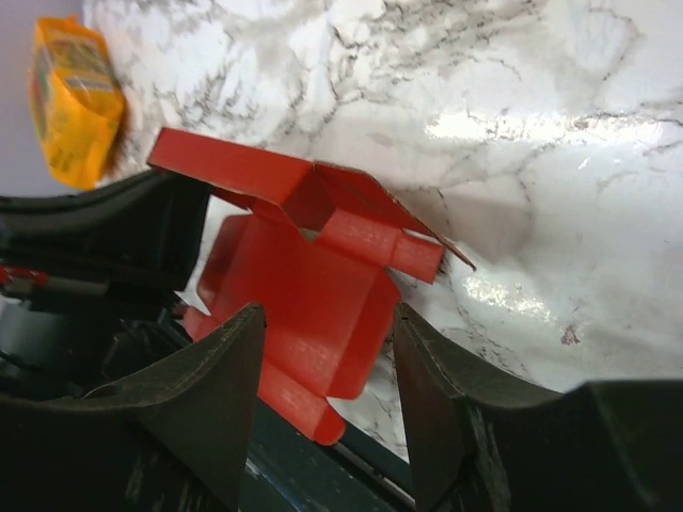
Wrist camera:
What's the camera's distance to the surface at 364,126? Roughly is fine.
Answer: About 246 mm
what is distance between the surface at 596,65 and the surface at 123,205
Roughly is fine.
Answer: About 230 mm
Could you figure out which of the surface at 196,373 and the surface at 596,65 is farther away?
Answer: The surface at 596,65
